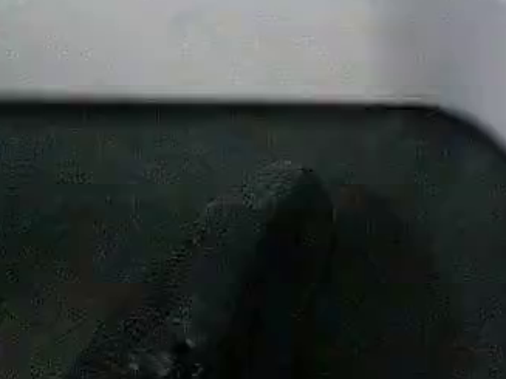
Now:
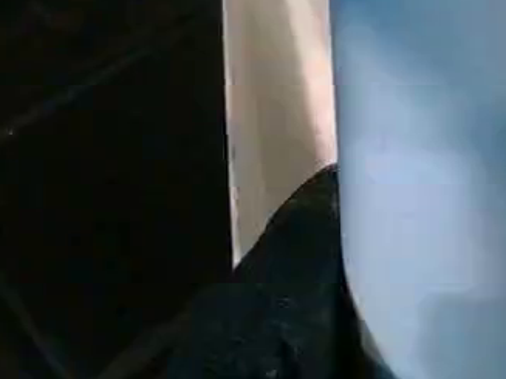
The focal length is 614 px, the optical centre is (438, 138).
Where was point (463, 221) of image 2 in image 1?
out of view
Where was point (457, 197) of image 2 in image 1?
out of view
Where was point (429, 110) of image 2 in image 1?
out of view
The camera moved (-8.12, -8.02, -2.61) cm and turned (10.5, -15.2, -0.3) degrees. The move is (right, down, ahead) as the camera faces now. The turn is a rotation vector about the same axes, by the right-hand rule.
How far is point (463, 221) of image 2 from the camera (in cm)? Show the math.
Match in image 1: out of view, so can't triangulate
Depth by eye ≈ 6.2 cm
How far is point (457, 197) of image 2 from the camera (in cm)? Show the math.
Match in image 1: out of view, so can't triangulate
Depth by eye ≈ 6.2 cm
